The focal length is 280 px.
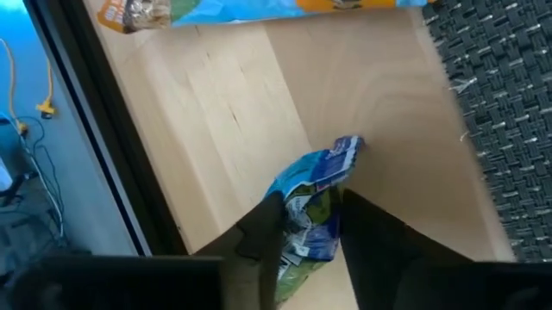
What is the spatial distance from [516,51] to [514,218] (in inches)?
1.85

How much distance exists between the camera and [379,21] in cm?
8.7

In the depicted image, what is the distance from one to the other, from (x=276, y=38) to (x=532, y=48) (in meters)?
0.076

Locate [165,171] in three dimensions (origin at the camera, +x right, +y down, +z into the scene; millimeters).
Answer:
(-60, 7, 148)

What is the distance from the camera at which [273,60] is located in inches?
4.18

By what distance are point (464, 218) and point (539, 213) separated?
0.059 ft

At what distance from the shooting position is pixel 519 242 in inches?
3.19

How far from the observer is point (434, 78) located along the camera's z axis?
0.273ft

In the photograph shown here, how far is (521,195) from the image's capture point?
0.079 meters

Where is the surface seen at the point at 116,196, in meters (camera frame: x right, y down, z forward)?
(-0.092, 0.022, 0.157)

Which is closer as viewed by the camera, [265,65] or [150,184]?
[265,65]

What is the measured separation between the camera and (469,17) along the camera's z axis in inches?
3.00

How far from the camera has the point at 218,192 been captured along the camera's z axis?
5.23 inches

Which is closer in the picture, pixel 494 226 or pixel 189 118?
pixel 494 226

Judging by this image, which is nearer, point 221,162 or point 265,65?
point 265,65

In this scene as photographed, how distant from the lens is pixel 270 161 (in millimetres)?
116

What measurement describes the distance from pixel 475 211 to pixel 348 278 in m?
0.052

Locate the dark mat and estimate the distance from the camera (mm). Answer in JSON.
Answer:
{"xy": [499, 102], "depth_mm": 77}
